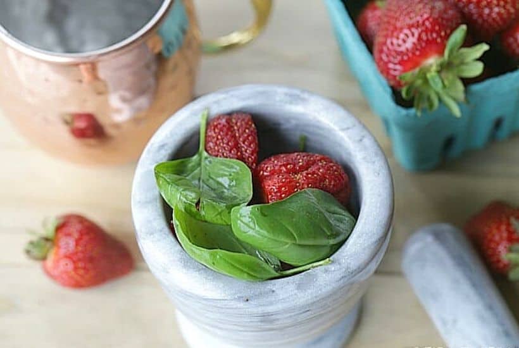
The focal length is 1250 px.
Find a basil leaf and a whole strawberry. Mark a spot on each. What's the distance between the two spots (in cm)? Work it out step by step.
Basil leaf: at (295, 226), depth ≈ 43.8 cm
Whole strawberry: at (80, 252), depth ≈ 52.0 cm
Offset in the image plane ≈ 8.8 cm
Depth offset = 52.0 − 43.8 = 8.2 cm
Distance = √(offset in the image plane² + depth offset²) = √(8.8² + 8.2²) = 12.0 cm
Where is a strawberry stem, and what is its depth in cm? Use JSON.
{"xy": [444, 75], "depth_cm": 50.5}
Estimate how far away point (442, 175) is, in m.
0.561
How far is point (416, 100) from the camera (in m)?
0.508
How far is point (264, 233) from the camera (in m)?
0.433
